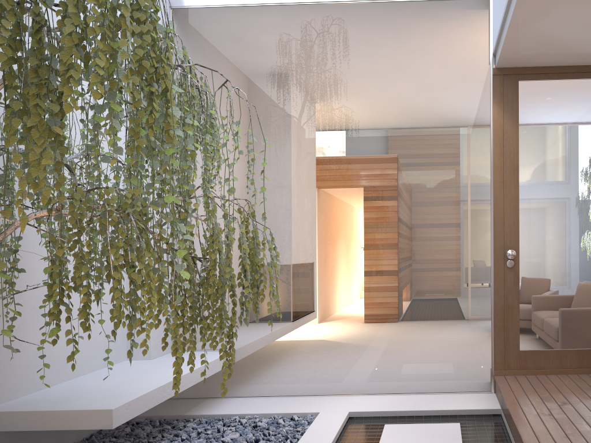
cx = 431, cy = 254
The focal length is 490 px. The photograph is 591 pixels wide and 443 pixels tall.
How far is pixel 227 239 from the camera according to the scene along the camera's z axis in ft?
6.37

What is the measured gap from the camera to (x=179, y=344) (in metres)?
1.78

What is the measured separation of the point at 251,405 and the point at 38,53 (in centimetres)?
313

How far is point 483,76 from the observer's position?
3881 mm

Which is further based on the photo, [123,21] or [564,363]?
[564,363]

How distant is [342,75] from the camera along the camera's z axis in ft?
12.8

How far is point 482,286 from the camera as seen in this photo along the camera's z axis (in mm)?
3890

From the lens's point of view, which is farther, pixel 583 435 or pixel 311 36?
pixel 311 36

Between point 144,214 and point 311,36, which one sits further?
point 311,36

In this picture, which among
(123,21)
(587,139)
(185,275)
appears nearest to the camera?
(123,21)

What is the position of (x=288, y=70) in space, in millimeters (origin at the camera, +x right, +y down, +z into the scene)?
(-1180, -1481, 3901)

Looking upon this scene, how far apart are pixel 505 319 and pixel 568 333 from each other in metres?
0.52

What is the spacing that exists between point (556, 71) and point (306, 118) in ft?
6.64

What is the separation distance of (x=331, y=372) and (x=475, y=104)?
7.97ft

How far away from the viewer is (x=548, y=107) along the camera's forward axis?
388 cm

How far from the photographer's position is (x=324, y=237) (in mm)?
3905

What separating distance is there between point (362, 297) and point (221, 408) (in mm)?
1317

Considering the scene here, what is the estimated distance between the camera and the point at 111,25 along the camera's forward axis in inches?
44.4

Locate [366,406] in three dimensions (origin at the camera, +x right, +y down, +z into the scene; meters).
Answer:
(-0.47, 1.14, 3.62)

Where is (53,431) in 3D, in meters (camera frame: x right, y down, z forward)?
(-2.28, 1.08, 2.95)

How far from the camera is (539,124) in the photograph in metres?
3.88

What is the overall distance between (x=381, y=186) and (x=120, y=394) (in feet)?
7.25

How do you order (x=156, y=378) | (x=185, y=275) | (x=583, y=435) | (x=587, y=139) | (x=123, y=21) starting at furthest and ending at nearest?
1. (x=587, y=139)
2. (x=156, y=378)
3. (x=583, y=435)
4. (x=185, y=275)
5. (x=123, y=21)
